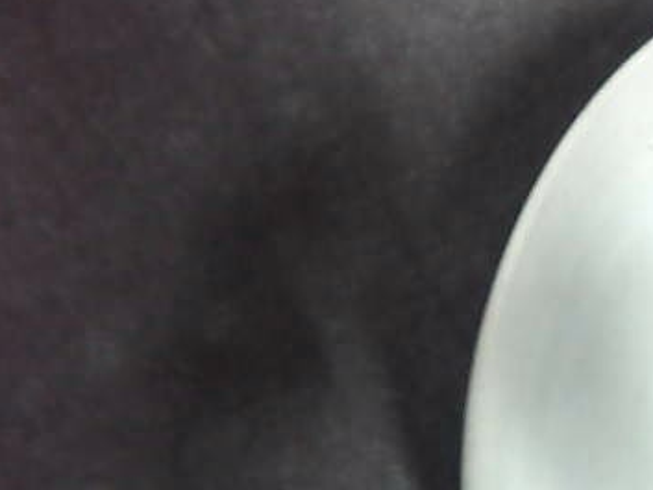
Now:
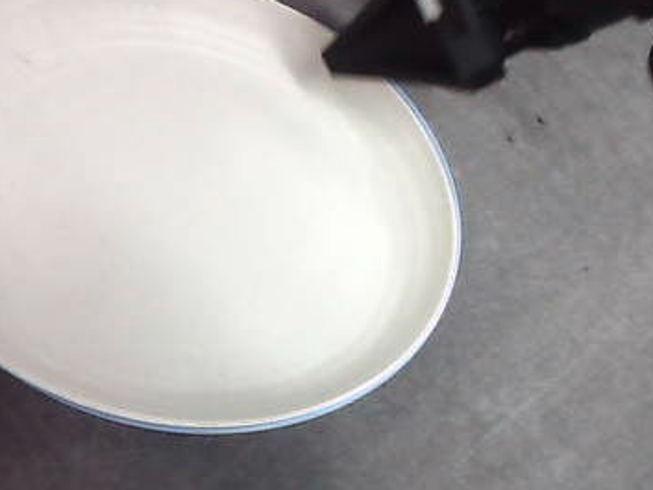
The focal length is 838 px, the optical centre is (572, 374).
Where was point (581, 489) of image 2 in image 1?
out of view
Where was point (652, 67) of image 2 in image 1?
out of view
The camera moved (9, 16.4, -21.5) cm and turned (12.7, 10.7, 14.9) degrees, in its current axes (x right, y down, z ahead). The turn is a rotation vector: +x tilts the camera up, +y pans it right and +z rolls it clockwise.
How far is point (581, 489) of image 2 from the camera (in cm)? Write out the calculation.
In image 1: out of view, so can't triangulate
Depth ≈ 38.0 cm
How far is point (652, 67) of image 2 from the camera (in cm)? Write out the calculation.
In image 1: out of view, so can't triangulate
Depth ≈ 50.1 cm
